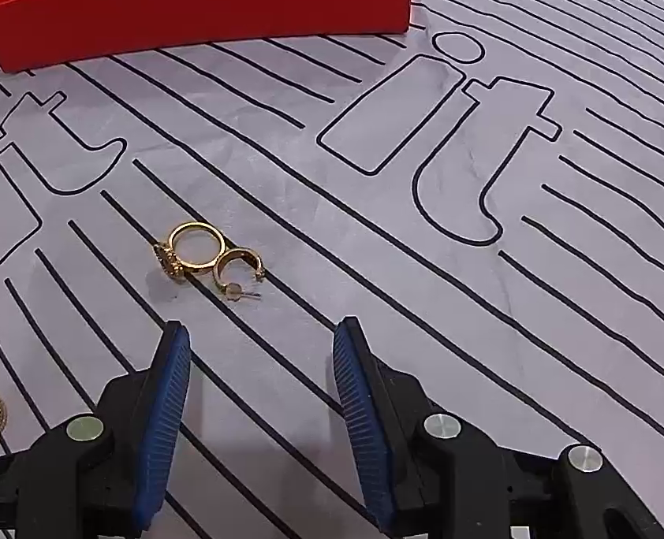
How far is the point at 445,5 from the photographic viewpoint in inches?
9.24

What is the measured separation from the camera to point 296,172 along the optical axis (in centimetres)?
18.4

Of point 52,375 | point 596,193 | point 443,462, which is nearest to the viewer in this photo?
point 443,462

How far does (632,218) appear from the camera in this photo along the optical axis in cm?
16.7

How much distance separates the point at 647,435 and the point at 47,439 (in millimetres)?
166

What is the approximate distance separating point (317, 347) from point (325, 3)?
0.158m

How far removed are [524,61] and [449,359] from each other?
6.02 inches

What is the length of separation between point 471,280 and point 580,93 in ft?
0.384

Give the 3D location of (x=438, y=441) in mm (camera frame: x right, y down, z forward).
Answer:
(19, 30, 79)

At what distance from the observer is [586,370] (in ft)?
0.469

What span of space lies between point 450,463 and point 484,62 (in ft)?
0.637

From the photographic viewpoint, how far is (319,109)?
0.651 ft

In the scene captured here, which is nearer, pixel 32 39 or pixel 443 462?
pixel 443 462

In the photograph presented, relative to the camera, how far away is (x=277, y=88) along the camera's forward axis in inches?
8.10

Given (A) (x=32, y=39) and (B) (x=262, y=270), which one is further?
(A) (x=32, y=39)

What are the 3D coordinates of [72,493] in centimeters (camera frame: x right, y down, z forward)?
(-3.7, 3.5, 6.1)

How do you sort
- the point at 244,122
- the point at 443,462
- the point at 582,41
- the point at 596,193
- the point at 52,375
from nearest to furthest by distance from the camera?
the point at 443,462, the point at 52,375, the point at 596,193, the point at 244,122, the point at 582,41

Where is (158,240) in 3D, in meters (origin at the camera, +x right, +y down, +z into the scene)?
(-0.063, -0.010, 0.172)

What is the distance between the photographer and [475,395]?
0.143m

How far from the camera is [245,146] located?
19.1 cm

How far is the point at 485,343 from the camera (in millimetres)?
150

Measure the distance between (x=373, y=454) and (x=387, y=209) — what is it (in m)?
0.106

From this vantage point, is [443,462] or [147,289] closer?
[443,462]
